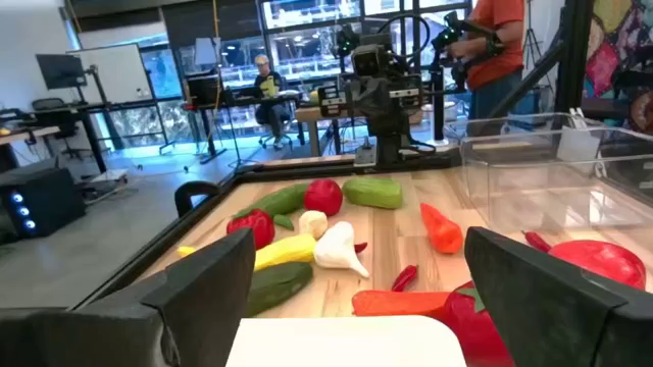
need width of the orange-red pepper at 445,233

~3.6 centimetres.

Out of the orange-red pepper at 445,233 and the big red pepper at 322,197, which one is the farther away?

The big red pepper.

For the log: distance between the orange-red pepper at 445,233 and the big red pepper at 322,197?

~21.0 centimetres.

